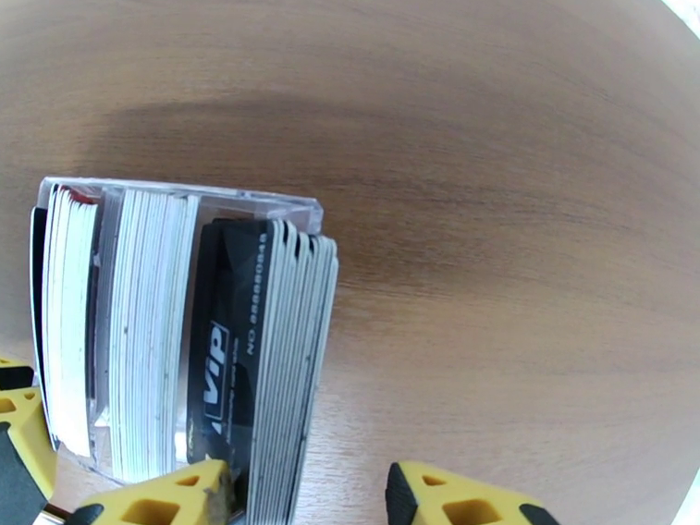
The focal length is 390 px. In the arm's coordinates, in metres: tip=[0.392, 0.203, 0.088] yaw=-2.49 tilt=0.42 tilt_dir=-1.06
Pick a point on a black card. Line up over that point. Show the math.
Black card: pixel (233, 262)
Going straight down, the gripper lands at: (320, 376)
Error right in the image ~ -0.023 m
Error up in the image ~ 0.052 m
Image right, in the arm's axes = (cos(yaw), sin(yaw)) = (cos(-2.49), sin(-2.49)) = (-0.795, -0.606)
Image up, in the arm's axes = (-sin(yaw), cos(yaw)) = (0.606, -0.795)
Move = error right * image right + error up * image up = -0.023 * (-0.795, -0.606) + 0.052 * (0.606, -0.795) = (0.050, -0.027) m
Goal = tip + move = (0.392, 0.203) + (0.050, -0.027) = (0.442, 0.176) m
Length of the move = sqrt(0.050**2 + (-0.027)**2) = 0.057 m
Lined up already (within 0.02 m)? 0.057 >= 0.02, so no
